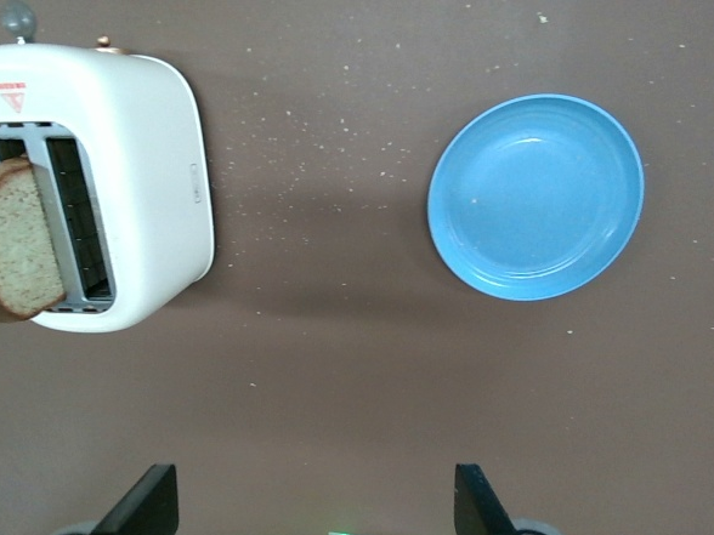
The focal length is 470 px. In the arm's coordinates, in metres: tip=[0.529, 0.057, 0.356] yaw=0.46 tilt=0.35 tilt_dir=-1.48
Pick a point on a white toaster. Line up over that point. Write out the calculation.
White toaster: at (105, 124)
Where the gripper would land: (382, 217)
Error right in the picture ≈ -0.190 m
Error up in the picture ≈ 0.105 m
Picture right, in the arm's axes = (cos(yaw), sin(yaw)) = (cos(0.46), sin(0.46)) = (0.896, 0.444)
Picture up, in the arm's axes = (-sin(yaw), cos(yaw)) = (-0.444, 0.896)
Move = error right · picture right + error up · picture up = -0.190 · (0.896, 0.444) + 0.105 · (-0.444, 0.896) = (-0.217, 0.010) m
New position = tip + move = (0.529, 0.057) + (-0.217, 0.010) = (0.312, 0.067) m
Length of the move = √((-0.217)² + 0.010²) = 0.217 m
Already lined up (within 0.02 m)? 0.217 ≥ 0.02, so no
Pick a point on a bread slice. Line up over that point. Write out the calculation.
Bread slice: at (7, 272)
Where the gripper would land: (382, 217)
Error right in the picture ≈ -0.249 m
Error up in the picture ≈ 0.012 m, ignoring height (the point only appears below the landing spot because of the viewpoint)
Picture right, in the arm's axes = (cos(yaw), sin(yaw)) = (cos(0.46), sin(0.46)) = (0.896, 0.444)
Picture up, in the arm's axes = (-sin(yaw), cos(yaw)) = (-0.444, 0.896)
Move = error right · picture right + error up · picture up = -0.249 · (0.896, 0.444) + 0.012 · (-0.444, 0.896) = (-0.228, -0.100) m
New position = tip + move = (0.529, 0.057) + (-0.228, -0.100) = (0.301, -0.043) m
Length of the move = √((-0.228)² + (-0.100)²) = 0.249 m
Already lined up (within 0.02 m)? 0.249 ≥ 0.02, so no
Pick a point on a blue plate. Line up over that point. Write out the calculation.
Blue plate: at (536, 200)
Where the gripper would land: (382, 217)
Error right in the picture ≈ 0.152 m
Error up in the picture ≈ 0.022 m
Picture right, in the arm's axes = (cos(yaw), sin(yaw)) = (cos(0.46), sin(0.46)) = (0.896, 0.444)
Picture up, in the arm's axes = (-sin(yaw), cos(yaw)) = (-0.444, 0.896)
Move = error right · picture right + error up · picture up = 0.152 · (0.896, 0.444) + 0.022 · (-0.444, 0.896) = (0.126, 0.087) m
New position = tip + move = (0.529, 0.057) + (0.126, 0.087) = (0.655, 0.144) m
Length of the move = √(0.126² + 0.087²) = 0.153 m
Already lined up (within 0.02 m)? 0.153 ≥ 0.02, so no
